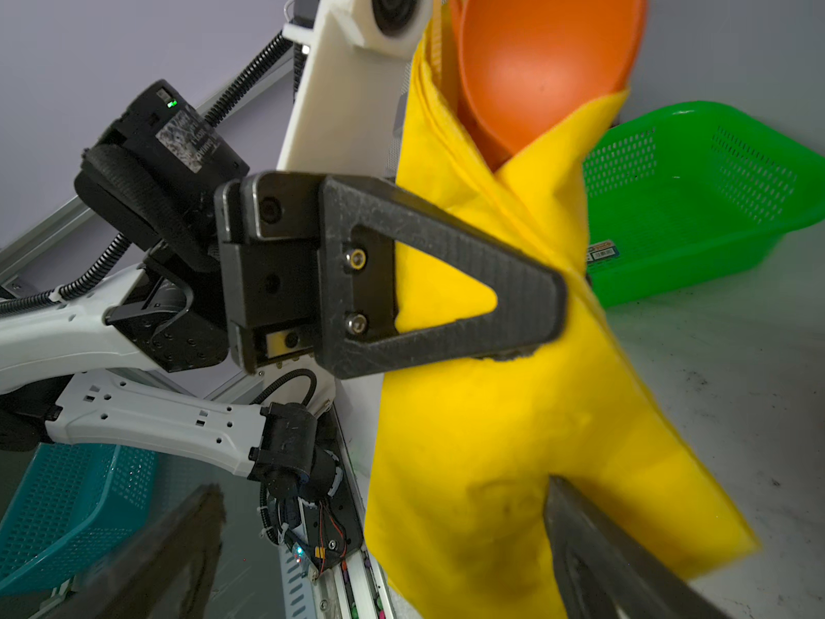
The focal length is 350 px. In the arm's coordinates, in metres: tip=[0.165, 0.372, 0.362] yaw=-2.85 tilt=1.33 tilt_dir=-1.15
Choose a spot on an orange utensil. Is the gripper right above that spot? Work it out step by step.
Orange utensil: at (546, 54)
Where the gripper would land: (420, 536)
Error right in the picture ≈ 0.074 m
Error up in the picture ≈ 0.057 m
Picture right, in the arm's axes = (cos(yaw), sin(yaw)) = (cos(-2.85), sin(-2.85)) = (-0.958, -0.287)
Picture up, in the arm's axes = (-sin(yaw), cos(yaw)) = (0.287, -0.958)
Move = error right · picture right + error up · picture up = 0.074 · (-0.958, -0.287) + 0.057 · (0.287, -0.958) = (-0.055, -0.076) m
Target = tip + move = (0.165, 0.372) + (-0.055, -0.076) = (0.110, 0.296) m
Length of the move = √((-0.055)² + (-0.076)²) = 0.094 m
Lined up (within 0.02 m)? 0.094 ≥ 0.02, so no
